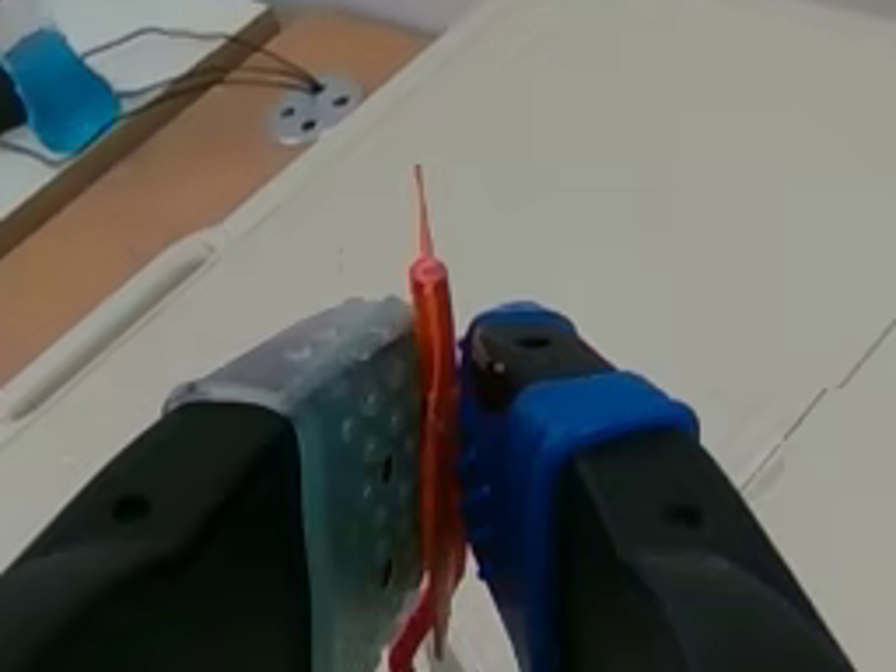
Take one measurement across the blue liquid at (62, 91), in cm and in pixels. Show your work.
Physical span: about 9.0 cm
Edges: (33, 32), (88, 142)
Apparent span = sqrt((88 - 33)^2 + (142 - 32)^2) = 123 px
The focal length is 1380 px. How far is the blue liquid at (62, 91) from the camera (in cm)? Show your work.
Depth = focal length * physical span / apparent span = 1380 * 9.0 / 123 = 101.0 cm
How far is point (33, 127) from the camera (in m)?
1.063
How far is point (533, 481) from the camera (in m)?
0.104
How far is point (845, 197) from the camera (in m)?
0.474
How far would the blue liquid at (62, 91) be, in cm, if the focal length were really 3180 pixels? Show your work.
Depth = focal length * physical span / apparent span = 3180 * 9.0 / 123 = 232.7 cm
